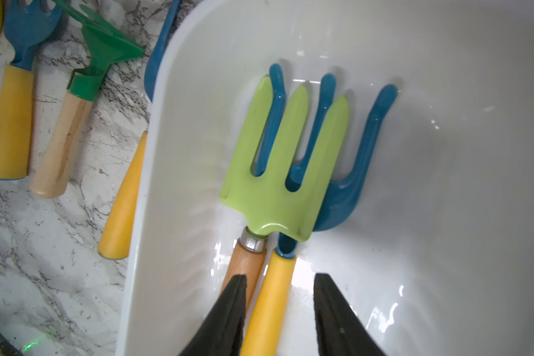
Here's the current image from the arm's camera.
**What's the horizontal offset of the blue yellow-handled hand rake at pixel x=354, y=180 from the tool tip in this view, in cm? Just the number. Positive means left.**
-4.9

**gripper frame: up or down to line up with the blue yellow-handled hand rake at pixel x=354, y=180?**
up

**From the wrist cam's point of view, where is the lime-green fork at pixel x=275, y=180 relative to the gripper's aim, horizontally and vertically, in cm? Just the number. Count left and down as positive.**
0.0, -2.3

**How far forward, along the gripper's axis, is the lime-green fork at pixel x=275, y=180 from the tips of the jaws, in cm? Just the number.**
5.6

